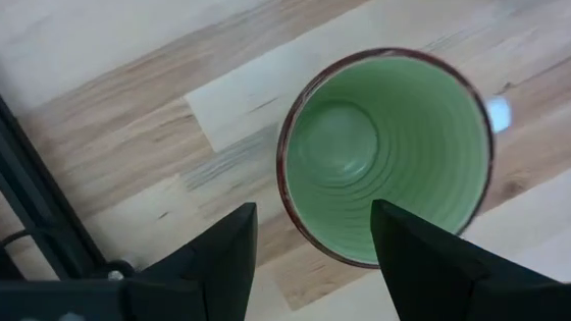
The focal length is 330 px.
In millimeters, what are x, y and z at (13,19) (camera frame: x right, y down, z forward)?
(-172, -89, 204)

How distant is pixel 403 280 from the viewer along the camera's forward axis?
0.084 metres

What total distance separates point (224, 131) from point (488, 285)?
7.41 inches

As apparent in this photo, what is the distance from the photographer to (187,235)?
0.756 feet

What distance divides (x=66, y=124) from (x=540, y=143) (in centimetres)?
33.4

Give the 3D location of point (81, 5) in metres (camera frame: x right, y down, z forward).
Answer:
(-0.130, -0.099, 0.206)

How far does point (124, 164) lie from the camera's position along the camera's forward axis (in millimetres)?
221

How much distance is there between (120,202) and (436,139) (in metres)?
0.199

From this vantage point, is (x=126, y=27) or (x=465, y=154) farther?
(x=126, y=27)

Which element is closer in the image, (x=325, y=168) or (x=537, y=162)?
(x=325, y=168)

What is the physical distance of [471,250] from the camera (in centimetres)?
7.0

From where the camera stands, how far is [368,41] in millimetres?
223

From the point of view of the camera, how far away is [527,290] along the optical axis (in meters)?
0.046

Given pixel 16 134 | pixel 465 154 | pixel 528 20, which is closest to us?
pixel 465 154

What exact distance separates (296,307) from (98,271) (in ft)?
0.449

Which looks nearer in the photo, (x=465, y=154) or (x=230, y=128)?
(x=465, y=154)

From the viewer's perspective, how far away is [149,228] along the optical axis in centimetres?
22.8

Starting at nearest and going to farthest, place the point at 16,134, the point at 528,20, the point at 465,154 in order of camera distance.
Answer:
1. the point at 465,154
2. the point at 16,134
3. the point at 528,20

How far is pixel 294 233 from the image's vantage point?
236 millimetres

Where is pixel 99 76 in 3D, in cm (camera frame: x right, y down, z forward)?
(-12.2, -5.5, 21.3)

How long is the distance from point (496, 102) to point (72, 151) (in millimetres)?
295

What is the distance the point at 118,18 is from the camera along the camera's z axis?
20.9cm

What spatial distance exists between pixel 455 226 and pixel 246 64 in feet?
0.513
